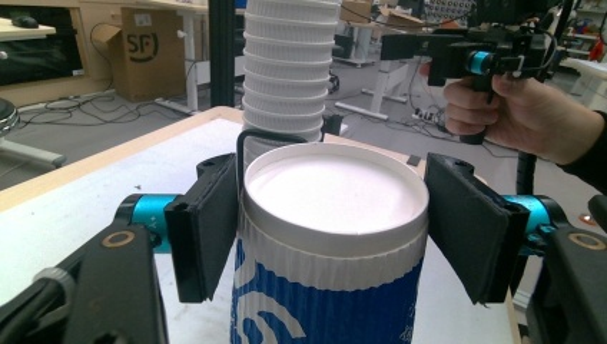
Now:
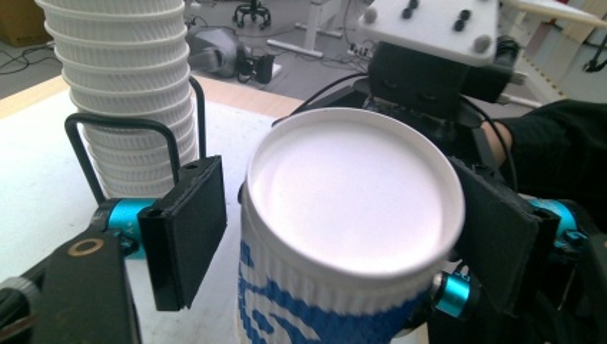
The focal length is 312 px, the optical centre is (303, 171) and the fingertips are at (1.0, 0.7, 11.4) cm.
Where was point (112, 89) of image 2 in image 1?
[279, 112]
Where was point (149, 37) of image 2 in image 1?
[311, 78]
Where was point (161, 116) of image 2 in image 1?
[306, 135]
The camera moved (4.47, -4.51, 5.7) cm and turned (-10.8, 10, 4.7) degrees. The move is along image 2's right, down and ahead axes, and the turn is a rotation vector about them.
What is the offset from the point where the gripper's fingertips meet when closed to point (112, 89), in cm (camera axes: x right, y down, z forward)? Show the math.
Match in image 1: (279, 112)
Lens distortion: small
Corrected for the turn = (279, 112) rotated by (10.8, -10, -4.7) degrees = (212, 50)
Parallax in x = 212 - 112 = 100 px
Pixels from centre = 212 - 303 = -91 px
Depth = (focal length × move right - pixels from centre × move ahead) / parallax = (312 × 4.47 - (-91) × 5.7) / 100 = (1394.64 - (-518.7)) / 100 = 1913.34 / 100 = 19.1 cm
Right of the camera = (x - centre x) × depth / focal length = (112 - 303) × 19.1 / 312 = -11.7 cm
Down from the camera = (y - centre y) × depth / focal length = (89 - 171) × 19.1 / 312 = -5.0 cm
From the fingertips = (right, down, depth) - fingertips = (-11.7, -5.0, 19.1) - (1.0, 0.7, 11.4) = (-12.7, -5.7, 7.7) cm
Between the fingers? no
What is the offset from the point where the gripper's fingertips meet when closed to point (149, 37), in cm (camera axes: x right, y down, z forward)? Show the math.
Match in image 1: (311, 78)
Lens distortion: small
Corrected for the turn = (311, 78) rotated by (10.8, -10, -4.7) degrees = (244, 9)
Parallax in x = 244 - 149 = 95 px
Pixels from centre = 244 - 303 = -59 px
Depth = (focal length × move right - pixels from centre × move ahead) / parallax = (312 × 4.47 - (-59) × 5.7) / 95 = (1394.64 - (-336.3)) / 95 = 1730.94 / 95 = 18.2 cm
Right of the camera = (x - centre x) × depth / focal length = (149 - 303) × 18.2 / 312 = -9.0 cm
Down from the camera = (y - centre y) × depth / focal length = (37 - 171) × 18.2 / 312 = -7.8 cm
From the fingertips = (right, down, depth) - fingertips = (-9.0, -7.8, 18.2) - (1.0, 0.7, 11.4) = (-10.0, -8.5, 6.8) cm
Between the fingers? no
